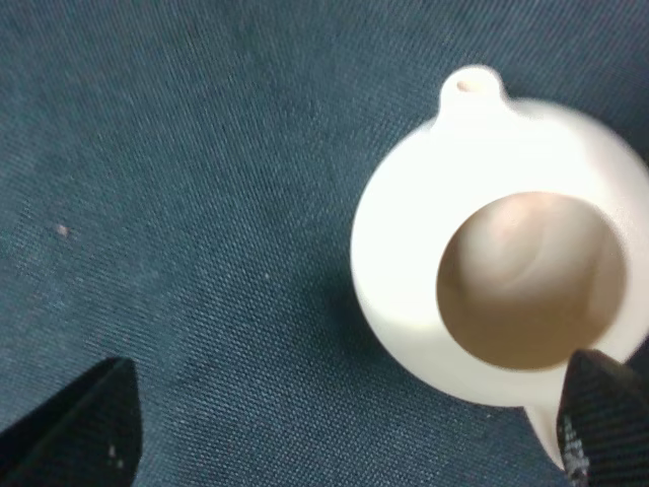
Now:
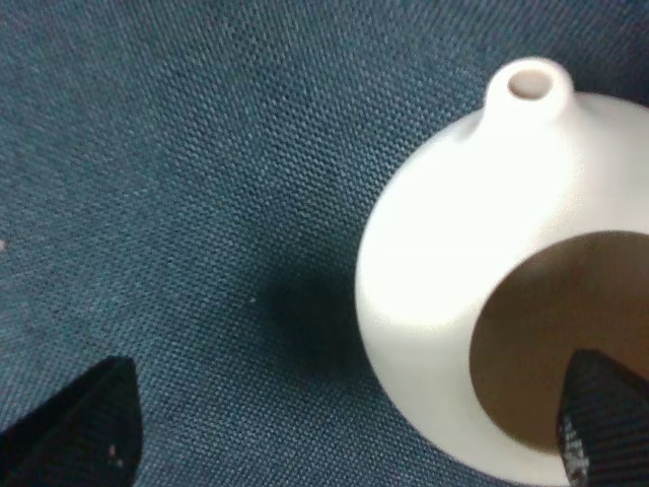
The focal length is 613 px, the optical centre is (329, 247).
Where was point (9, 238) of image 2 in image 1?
[69, 224]
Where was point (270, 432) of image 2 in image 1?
[280, 393]
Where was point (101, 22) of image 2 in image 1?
[151, 51]
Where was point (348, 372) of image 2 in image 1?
[346, 339]
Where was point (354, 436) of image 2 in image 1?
[352, 396]
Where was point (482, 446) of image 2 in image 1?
[448, 369]
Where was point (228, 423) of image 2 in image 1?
[245, 385]
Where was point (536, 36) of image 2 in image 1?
[492, 59]
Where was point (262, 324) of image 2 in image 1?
[274, 297]
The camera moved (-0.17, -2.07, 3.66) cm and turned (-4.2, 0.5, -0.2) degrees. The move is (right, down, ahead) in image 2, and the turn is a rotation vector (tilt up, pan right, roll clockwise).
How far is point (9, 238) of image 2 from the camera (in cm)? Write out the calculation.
In image 1: (69, 224)
Lens distortion: small
Without the rotation = (69, 224) rotated by (4.2, -0.5, 0.2) degrees = (61, 178)
Disparity in y = 178 - 238 = -60 px
Pixels from centre = 178 - 247 = -69 px
Depth = (focal length * move down - pixels from centre * move ahead) / disparity = (613 * (-2.07) - (-69) * 3.66) / (-60) = (-1268.91 - (-252.54)) / (-60) = -1016.37 / (-60) = 16.9 cm
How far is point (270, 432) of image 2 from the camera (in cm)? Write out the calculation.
In image 1: (280, 393)
Lens distortion: small
Without the rotation = (280, 393) rotated by (4.2, -0.5, 0.2) degrees = (275, 346)
Disparity in y = 346 - 432 = -86 px
Pixels from centre = 346 - 247 = 99 px
Depth = (focal length * move down - pixels from centre * move ahead) / disparity = (613 * (-2.07) - 99 * 3.66) / (-86) = (-1268.91 - 362.34) / (-86) = -1631.25 / (-86) = 19.0 cm
